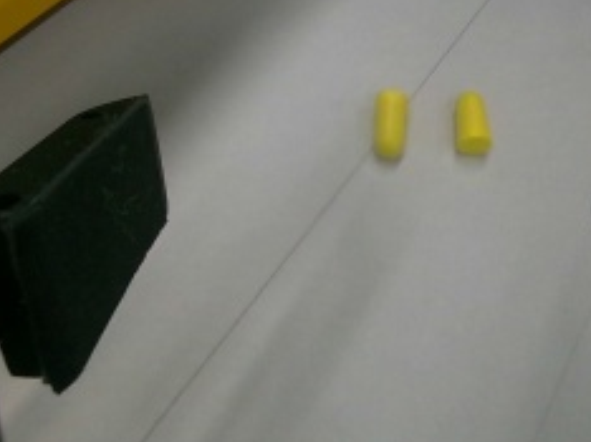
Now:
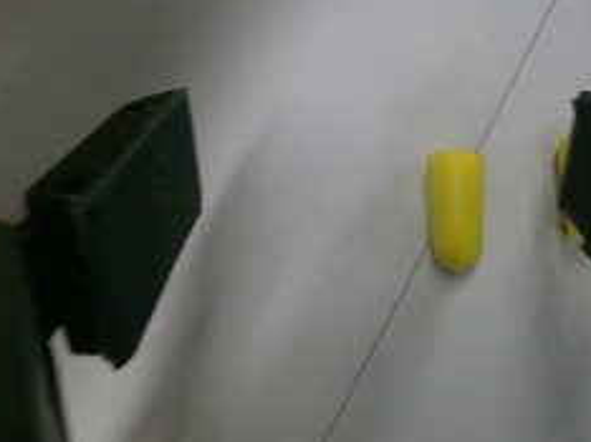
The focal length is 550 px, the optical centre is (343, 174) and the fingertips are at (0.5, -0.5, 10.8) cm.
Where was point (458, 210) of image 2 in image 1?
[390, 120]
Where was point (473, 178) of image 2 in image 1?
[400, 104]
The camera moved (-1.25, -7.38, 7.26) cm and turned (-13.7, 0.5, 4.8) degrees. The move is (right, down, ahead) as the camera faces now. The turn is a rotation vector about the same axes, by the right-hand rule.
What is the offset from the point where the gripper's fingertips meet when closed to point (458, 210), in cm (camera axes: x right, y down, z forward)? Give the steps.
In image 1: (390, 120)
Lens distortion: small
Corrected for the turn = (390, 120) rotated by (13.7, -0.5, -4.8) degrees = (377, -22)
Disparity in y = -22 - 210 = -232 px
Pixels from centre = -22 - 174 = -196 px
Depth = (focal length · move down - pixels from centre · move ahead) / disparity = (550 · (-7.38) - (-196) · 7.26) / (-232) = (-4059 - (-1422.96)) / (-232) = -2636.04 / (-232) = 11.4 cm
Right of the camera = (x - centre x) · depth / focal length = (458 - 343) · 11.4 / 550 = 2.4 cm
Down from the camera = (y - centre y) · depth / focal length = (210 - 174) · 11.4 / 550 = 0.7 cm
Offset = (right, down, depth) - fingertips = (2.4, 0.7, 11.4) - (0.5, -0.5, 10.8) = (1.9, 1.2, 0.6) cm
Between the fingers? maybe
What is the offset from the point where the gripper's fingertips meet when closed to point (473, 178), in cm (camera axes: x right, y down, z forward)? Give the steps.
In image 1: (400, 104)
Lens distortion: small
Corrected for the turn = (400, 104) rotated by (13.7, -0.5, -4.8) degrees = (386, -41)
Disparity in y = -41 - 178 = -219 px
Pixels from centre = -41 - 174 = -215 px
Depth = (focal length · move down - pixels from centre · move ahead) / disparity = (550 · (-7.38) - (-215) · 7.26) / (-219) = (-4059 - (-1560.9)) / (-219) = -2498.1 / (-219) = 11.4 cm
Right of the camera = (x - centre x) · depth / focal length = (473 - 343) · 11.4 / 550 = 2.7 cm
Down from the camera = (y - centre y) · depth / focal length = (178 - 174) · 11.4 / 550 = 0.1 cm
Offset = (right, down, depth) - fingertips = (2.7, 0.1, 11.4) - (0.5, -0.5, 10.8) = (2.2, 0.6, 0.6) cm
Between the fingers? maybe
